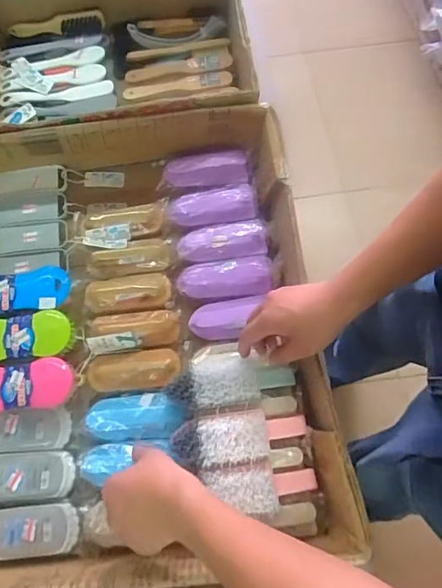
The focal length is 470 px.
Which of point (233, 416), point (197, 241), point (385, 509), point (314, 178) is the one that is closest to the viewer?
point (233, 416)

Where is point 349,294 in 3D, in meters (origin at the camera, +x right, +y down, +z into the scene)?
(0.136, -0.006, 0.540)

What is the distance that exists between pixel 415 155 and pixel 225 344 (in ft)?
4.13

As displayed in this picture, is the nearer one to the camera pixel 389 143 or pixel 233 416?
pixel 233 416

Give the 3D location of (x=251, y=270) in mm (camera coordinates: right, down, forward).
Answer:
(40, -41, 699)

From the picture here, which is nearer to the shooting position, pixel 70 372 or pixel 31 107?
pixel 70 372

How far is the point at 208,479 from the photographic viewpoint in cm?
61.6

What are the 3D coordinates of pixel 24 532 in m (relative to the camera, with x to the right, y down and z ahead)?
(-0.252, 0.292, 0.631)

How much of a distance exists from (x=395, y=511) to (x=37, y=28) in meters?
1.19

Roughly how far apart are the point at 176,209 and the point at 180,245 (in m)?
0.06

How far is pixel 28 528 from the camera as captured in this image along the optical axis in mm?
632

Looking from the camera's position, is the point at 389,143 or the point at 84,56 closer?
the point at 84,56

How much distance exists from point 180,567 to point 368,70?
66.46 inches

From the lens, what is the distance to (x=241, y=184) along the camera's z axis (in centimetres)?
75.8

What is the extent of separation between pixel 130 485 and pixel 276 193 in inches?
17.93

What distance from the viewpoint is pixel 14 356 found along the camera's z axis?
642 millimetres

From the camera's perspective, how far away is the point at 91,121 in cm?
65.5

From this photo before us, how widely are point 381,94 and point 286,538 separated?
64.38 inches

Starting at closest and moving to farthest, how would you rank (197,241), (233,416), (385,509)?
(233,416) < (197,241) < (385,509)

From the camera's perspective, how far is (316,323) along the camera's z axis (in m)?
0.56

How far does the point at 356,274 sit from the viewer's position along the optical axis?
0.53m

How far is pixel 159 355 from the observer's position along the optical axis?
26.94 inches

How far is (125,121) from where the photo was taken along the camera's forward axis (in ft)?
2.17
